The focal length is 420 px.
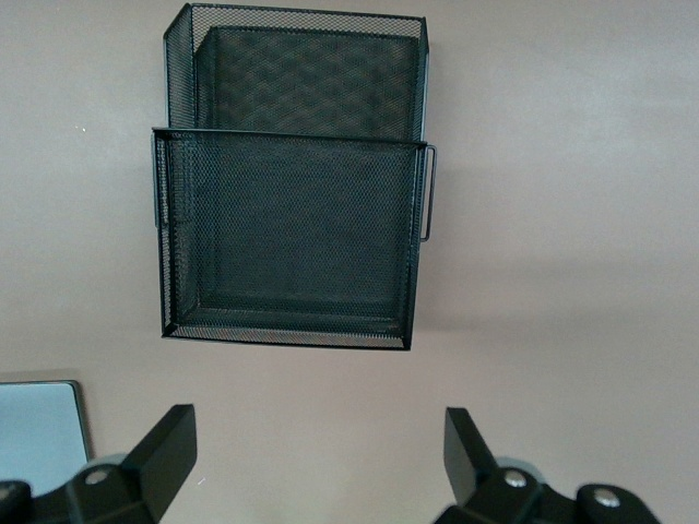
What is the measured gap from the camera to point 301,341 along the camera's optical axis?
410 millimetres

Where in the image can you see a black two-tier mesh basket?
(291,186)

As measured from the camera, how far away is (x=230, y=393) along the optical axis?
58.7 centimetres

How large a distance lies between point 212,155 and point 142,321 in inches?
10.09

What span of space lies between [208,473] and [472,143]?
58.6 cm

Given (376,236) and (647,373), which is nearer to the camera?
(376,236)

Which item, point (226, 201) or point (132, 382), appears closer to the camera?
point (226, 201)

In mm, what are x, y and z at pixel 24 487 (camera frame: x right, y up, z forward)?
(-85, -58, 109)

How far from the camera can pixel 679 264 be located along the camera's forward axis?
544mm

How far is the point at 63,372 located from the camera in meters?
0.583

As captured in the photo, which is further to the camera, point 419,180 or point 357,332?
point 357,332

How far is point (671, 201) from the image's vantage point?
0.528m

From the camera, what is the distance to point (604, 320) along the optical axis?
0.560m

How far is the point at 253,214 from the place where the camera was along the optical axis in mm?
521

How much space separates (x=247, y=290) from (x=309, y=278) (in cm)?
8.2

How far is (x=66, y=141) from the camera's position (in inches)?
20.57

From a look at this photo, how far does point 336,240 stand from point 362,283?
2.50 inches

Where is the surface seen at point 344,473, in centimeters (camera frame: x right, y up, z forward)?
(-1.1, -30.4, 61.0)
